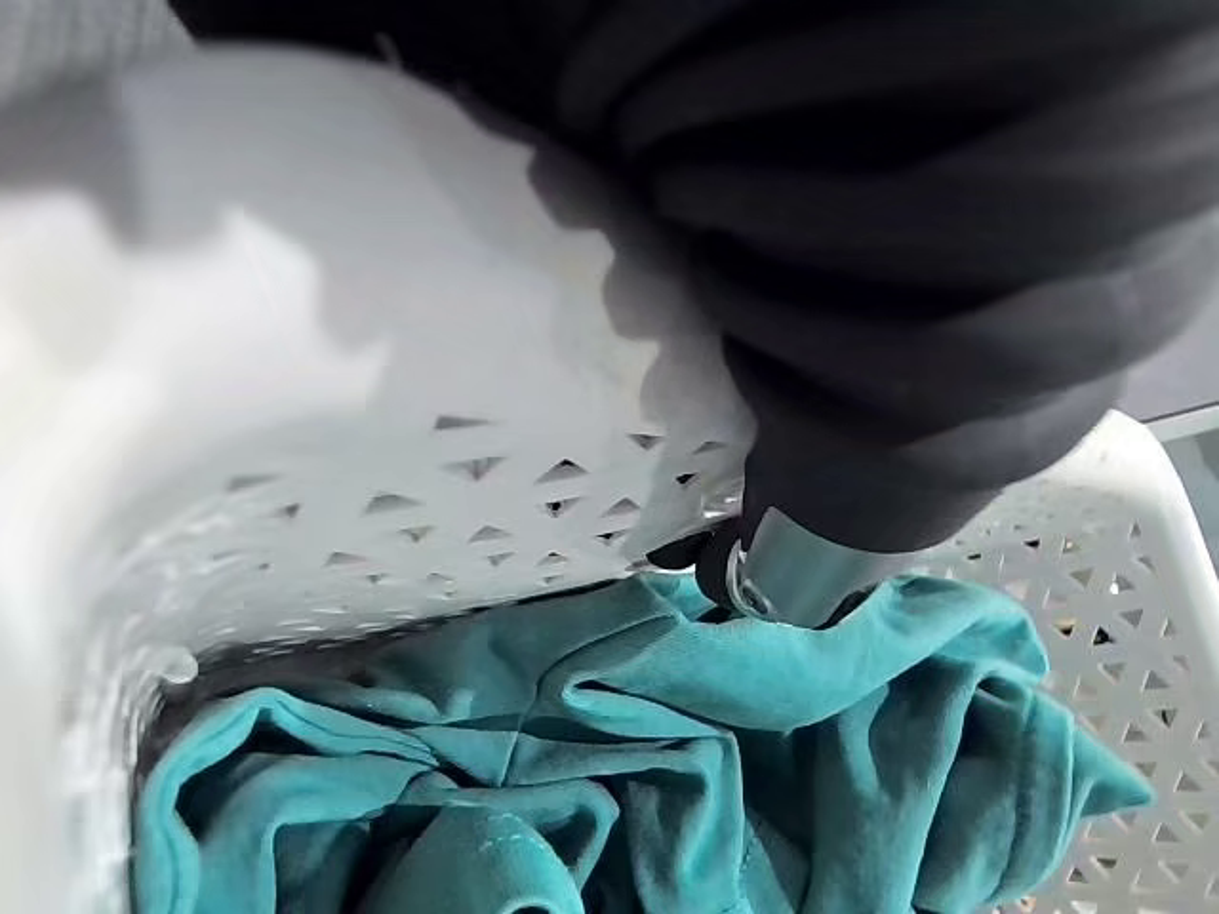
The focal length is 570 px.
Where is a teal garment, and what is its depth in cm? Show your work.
Location: (612, 753)
Opposite edges: (172, 746), (1101, 746)
Size in the image = 1101 - 172 = 929 px
True size ≈ 21.0 cm
Distance = focal length * true size / size in the image = 570 * 21.0 / 929 = 12.9 cm
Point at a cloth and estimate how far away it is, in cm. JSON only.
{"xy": [941, 204], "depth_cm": 4.3}
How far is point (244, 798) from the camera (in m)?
0.104
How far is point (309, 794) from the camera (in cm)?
10.9
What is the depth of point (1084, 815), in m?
0.147
